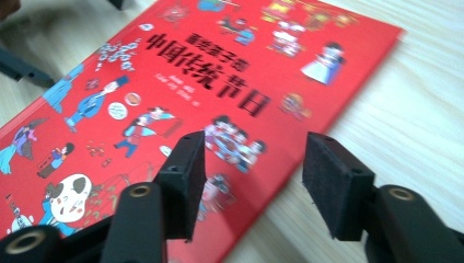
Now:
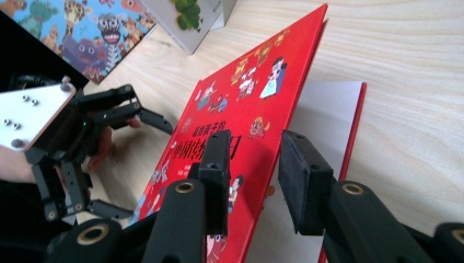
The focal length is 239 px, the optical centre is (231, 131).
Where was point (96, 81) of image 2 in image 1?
out of view
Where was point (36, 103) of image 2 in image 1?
out of view
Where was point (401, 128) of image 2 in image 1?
[431, 71]
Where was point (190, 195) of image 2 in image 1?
on the gripper
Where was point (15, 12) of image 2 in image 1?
out of view
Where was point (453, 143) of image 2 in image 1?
out of view
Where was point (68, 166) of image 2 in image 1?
out of view
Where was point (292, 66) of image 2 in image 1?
moved
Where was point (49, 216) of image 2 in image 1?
out of view
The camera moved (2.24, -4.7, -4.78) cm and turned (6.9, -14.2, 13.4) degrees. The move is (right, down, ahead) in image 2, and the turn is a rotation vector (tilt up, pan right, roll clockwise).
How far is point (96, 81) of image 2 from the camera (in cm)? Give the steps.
Same point in image 1: out of view, so can't triangulate
Estimated depth: about 45.6 cm
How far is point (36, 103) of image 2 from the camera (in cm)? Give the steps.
Same point in image 1: out of view, so can't triangulate
Estimated depth: about 18.7 cm
